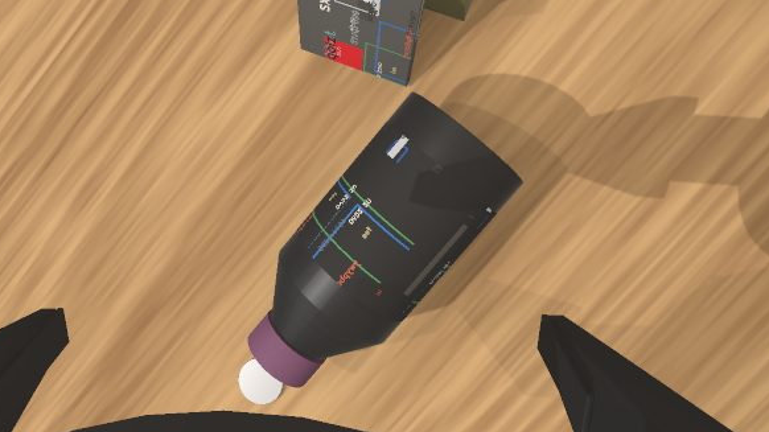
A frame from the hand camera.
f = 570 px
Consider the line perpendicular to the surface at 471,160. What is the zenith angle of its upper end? 16°
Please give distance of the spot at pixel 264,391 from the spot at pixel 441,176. 136 mm
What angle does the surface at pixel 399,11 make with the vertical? 30°
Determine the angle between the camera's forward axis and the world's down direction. 7°
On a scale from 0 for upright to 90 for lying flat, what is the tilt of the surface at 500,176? 47°
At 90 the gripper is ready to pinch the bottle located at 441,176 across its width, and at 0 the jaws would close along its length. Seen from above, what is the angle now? 50°
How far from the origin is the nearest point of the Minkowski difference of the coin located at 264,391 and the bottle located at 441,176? 17 mm
